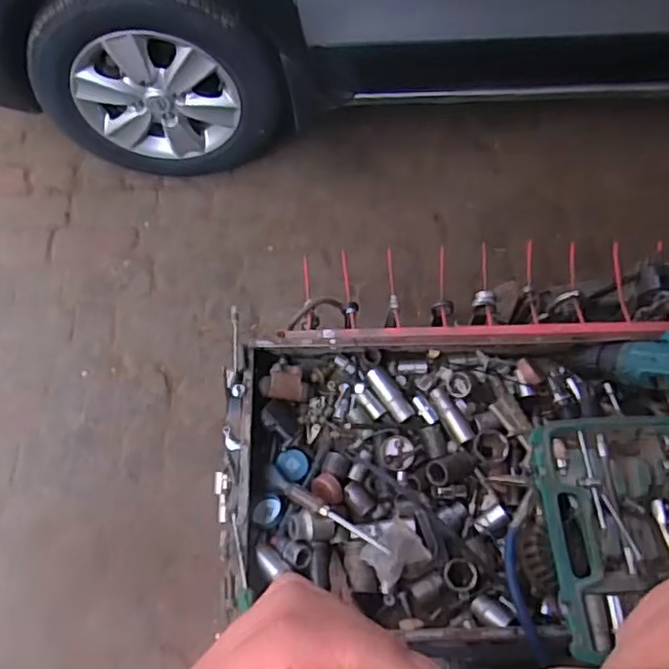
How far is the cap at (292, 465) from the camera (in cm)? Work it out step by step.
Edges: (292, 447), (292, 483)
True span parallel to the image plane ≈ 4.2 cm
Span in the image = 483 - 447 = 36 px
Focal length ≈ 640 px
Distance from the camera = focal length · true span / span in the image = 640 · 4.2 / 36 = 74.7 cm
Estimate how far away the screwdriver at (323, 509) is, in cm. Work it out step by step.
Edges: (266, 469), (386, 554)
True span parallel to the image plane ≈ 16.5 cm
Span in the image = √((386 - 266)² + (554 - 469)²) = 147 px
Distance from the camera = focal length · true span / span in the image = 640 · 16.5 / 147 = 71.8 cm
